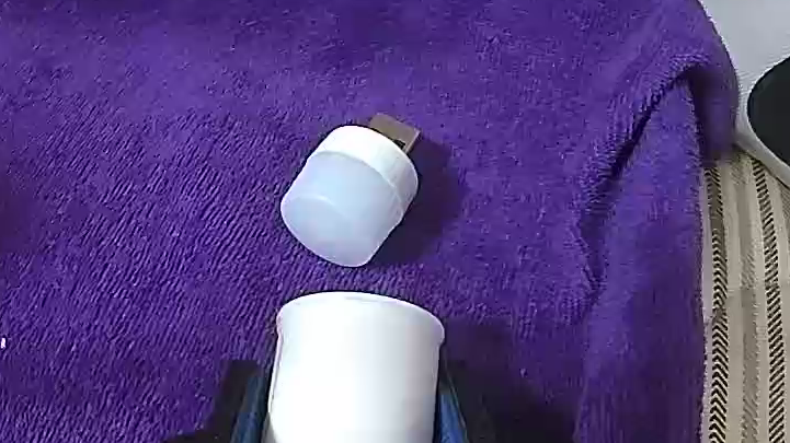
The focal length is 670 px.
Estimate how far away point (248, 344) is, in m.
0.135
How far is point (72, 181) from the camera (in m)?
0.161
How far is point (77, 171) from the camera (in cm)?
16.3
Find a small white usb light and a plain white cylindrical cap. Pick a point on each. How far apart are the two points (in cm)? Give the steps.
Small white usb light: at (354, 194), depth ≈ 13.4 cm
Plain white cylindrical cap: at (354, 398), depth ≈ 10.3 cm
Difference in the image plane ≈ 3.3 cm
Depth difference = 13.4 − 10.3 = 3.1 cm
Distance = √(difference in the image plane² + depth difference²) = √(3.3² + 3.1²) = 4.5 cm
